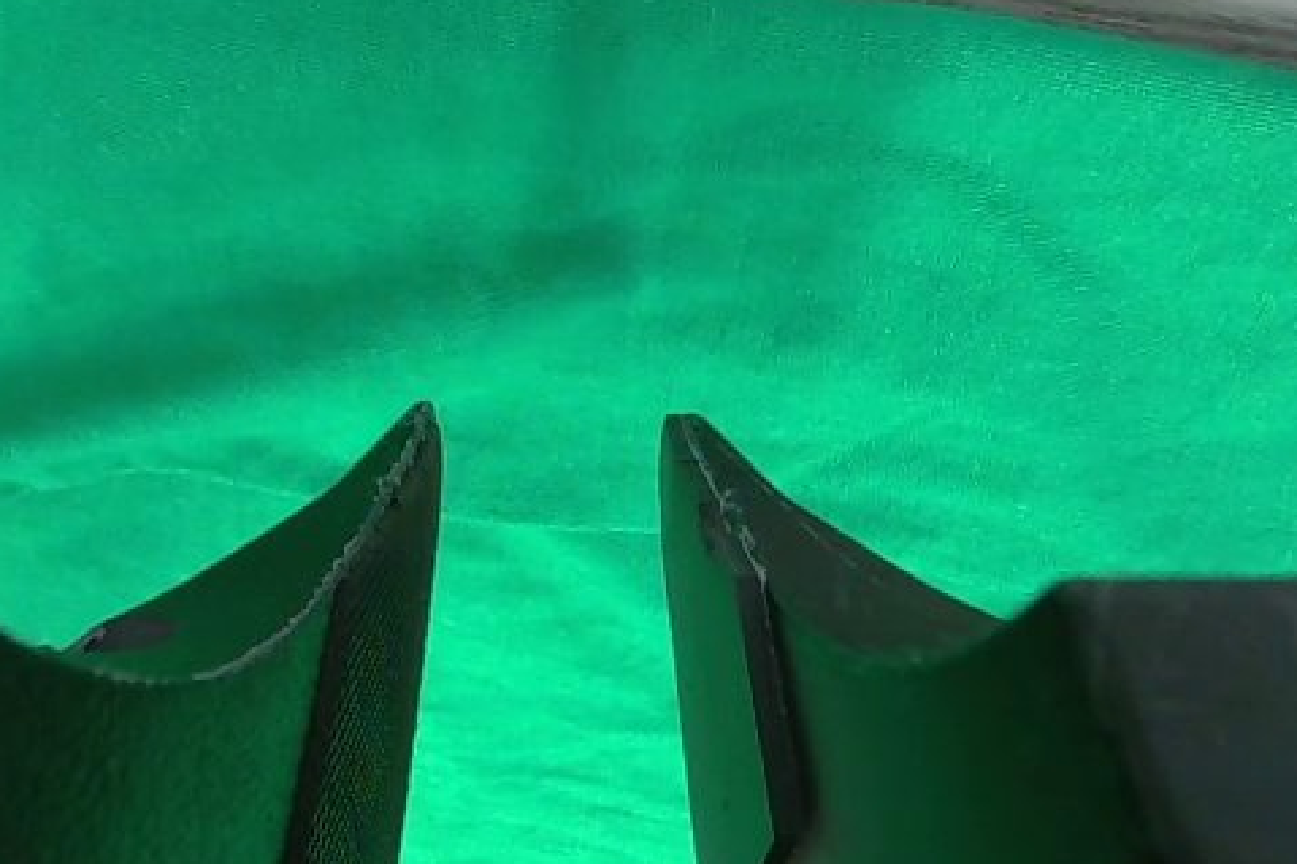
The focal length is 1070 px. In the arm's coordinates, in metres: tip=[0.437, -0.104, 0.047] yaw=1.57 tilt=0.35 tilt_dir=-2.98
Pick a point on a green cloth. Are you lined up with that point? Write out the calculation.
Green cloth: pixel (125, 182)
Where the gripper would land: (569, 325)
Gap right in the image ≈ -0.068 m
Gap up in the image ≈ 0.024 m
Image right, in the arm's axes = (cos(yaw), sin(yaw)) = (cos(1.57), sin(1.57)) = (0.001, 1.000)
Image up, in the arm's axes = (-sin(yaw), cos(yaw)) = (-1.000, 0.001)
Move = gap right × image right + gap up × image up = -0.068 × (0.001, 1.000) + 0.024 × (-1.000, 0.001) = (-0.024, -0.068) m
New position = tip + move = (0.437, -0.104) + (-0.024, -0.068) = (0.413, -0.172) m
Length of the move = √((-0.024)² + (-0.068)²) = 0.072 m
Lined up (within 0.02 m)? 0.072 ≥ 0.02, so no
